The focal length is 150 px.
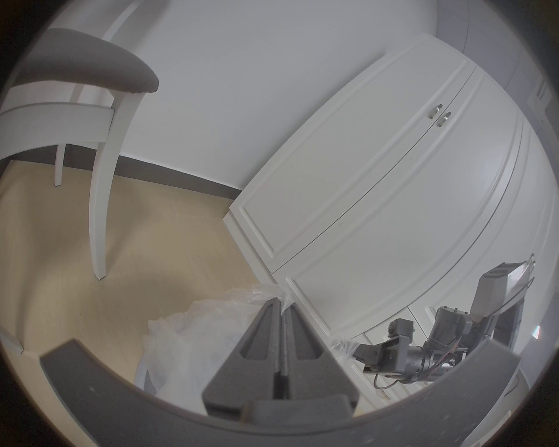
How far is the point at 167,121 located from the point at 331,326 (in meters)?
1.003

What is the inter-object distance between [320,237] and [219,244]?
43.9 centimetres

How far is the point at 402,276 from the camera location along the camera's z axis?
15.75 inches

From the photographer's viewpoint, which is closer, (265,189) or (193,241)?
(193,241)

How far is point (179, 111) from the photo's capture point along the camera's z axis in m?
0.415

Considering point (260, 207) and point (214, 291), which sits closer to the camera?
point (214, 291)

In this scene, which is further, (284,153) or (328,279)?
(284,153)

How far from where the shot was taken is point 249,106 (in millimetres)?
565

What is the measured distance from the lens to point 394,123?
410mm

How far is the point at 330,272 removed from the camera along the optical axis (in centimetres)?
51.8

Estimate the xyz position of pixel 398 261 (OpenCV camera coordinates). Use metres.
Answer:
(0.395, 0.125, 0.411)

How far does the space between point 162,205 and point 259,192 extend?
1.399 feet

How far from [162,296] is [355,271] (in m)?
0.604

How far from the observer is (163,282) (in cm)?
35.7

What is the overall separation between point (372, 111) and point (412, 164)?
0.263 m

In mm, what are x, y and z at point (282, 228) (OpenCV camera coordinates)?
(16, 17, 612)

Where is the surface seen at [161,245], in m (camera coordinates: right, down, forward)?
(-0.394, 0.073, 0.427)

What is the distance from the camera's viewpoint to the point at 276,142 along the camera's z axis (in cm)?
84.6

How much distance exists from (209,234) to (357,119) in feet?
2.590

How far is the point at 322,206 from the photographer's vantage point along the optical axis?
0.540 metres

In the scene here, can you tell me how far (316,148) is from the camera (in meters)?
0.556
